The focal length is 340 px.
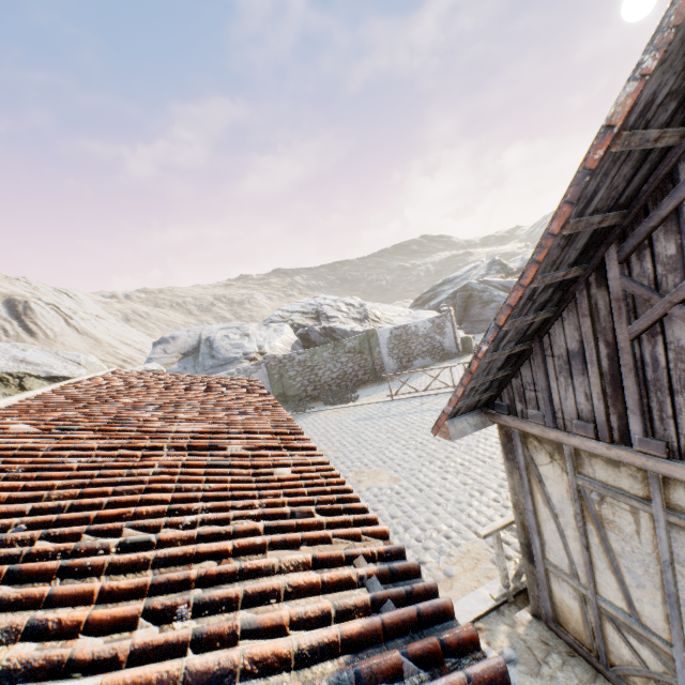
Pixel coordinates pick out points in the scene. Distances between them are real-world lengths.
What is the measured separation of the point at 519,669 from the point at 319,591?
4163 millimetres

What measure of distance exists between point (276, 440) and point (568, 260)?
3769 mm

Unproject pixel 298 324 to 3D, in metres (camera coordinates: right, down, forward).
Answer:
(-3.54, -1.41, 27.27)

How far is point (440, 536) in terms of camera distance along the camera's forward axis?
674 centimetres

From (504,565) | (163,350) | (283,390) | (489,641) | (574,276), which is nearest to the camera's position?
(574,276)

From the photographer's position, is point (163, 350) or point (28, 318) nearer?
point (163, 350)

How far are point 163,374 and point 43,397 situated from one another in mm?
4623

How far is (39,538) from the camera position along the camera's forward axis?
2062 millimetres

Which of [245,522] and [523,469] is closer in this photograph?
[245,522]

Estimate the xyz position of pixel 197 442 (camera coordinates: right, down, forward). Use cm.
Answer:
(-177, 122, 418)

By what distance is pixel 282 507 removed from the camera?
2.81 m

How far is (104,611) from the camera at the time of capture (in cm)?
158

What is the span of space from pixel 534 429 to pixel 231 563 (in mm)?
3169

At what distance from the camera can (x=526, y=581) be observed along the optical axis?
4.82 meters

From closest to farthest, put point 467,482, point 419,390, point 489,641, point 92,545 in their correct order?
point 92,545 → point 489,641 → point 467,482 → point 419,390

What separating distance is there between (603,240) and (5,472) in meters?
5.21

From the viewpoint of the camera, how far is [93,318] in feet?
145

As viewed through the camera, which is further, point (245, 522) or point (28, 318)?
point (28, 318)

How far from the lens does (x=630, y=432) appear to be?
276 cm

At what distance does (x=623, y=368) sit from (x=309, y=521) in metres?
2.70

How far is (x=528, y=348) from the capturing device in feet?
11.4

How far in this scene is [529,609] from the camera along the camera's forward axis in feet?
16.1

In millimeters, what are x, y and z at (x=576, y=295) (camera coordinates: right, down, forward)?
(2006, -399, 2938)
